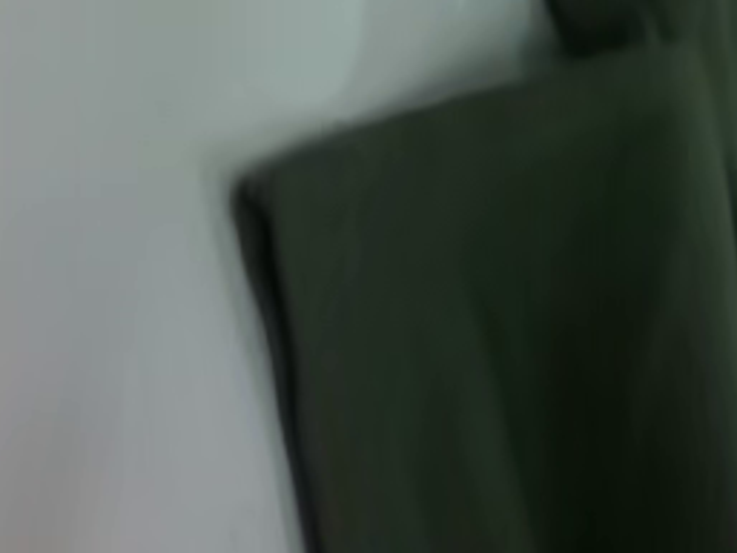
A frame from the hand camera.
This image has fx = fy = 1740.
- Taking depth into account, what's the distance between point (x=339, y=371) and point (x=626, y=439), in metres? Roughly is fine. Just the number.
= 0.05
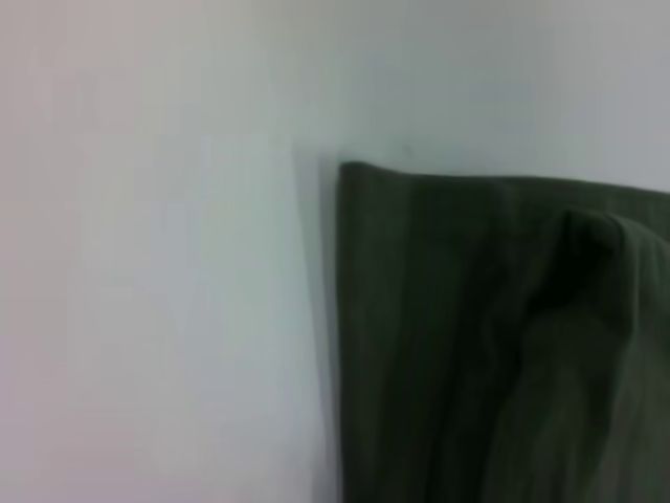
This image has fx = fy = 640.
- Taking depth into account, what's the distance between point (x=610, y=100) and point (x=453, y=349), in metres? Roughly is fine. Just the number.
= 0.14
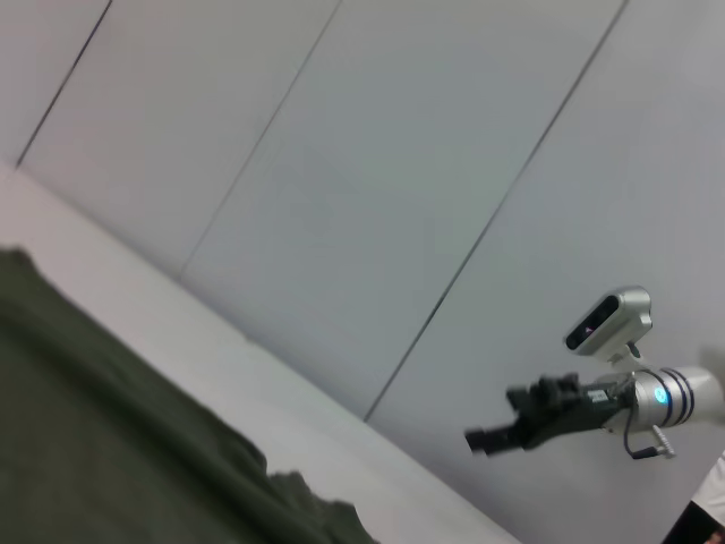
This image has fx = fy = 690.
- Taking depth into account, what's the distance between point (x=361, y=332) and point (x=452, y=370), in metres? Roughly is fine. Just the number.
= 0.14
